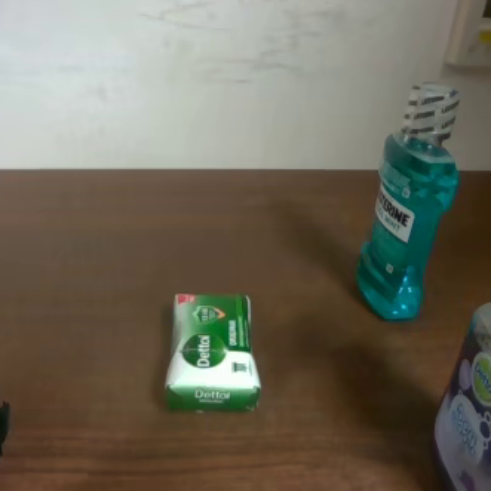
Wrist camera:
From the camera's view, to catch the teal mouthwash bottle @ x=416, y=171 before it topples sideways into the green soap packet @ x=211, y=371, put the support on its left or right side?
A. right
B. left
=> B
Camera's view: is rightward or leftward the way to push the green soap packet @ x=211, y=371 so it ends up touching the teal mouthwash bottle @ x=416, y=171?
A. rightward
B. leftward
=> A
